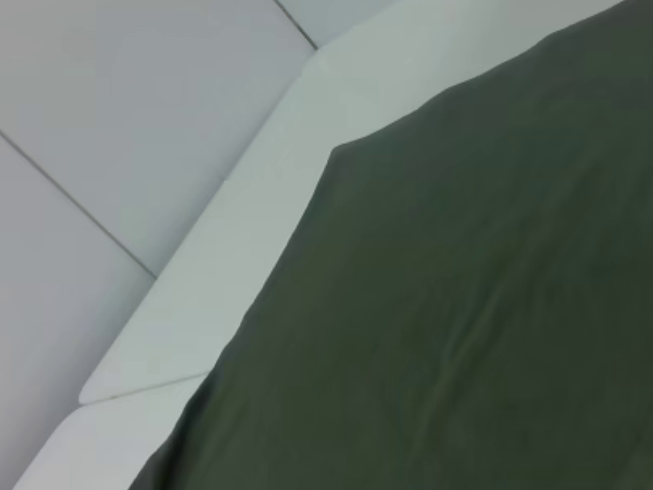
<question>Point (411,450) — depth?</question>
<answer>The range from the camera to point (411,450) is 498 millimeters.</answer>
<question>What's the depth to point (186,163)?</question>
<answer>Along the camera's viewing axis, point (186,163) is 1132 millimeters out.</answer>
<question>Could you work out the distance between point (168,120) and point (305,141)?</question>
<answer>Going straight from point (168,120) to point (305,141) covers 186 millimeters.</answer>
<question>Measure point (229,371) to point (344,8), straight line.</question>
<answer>Taking depth into account, point (229,371) and point (344,8) are 633 millimeters apart.</answer>
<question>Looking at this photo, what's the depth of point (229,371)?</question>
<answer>The camera depth at point (229,371) is 728 millimeters.</answer>
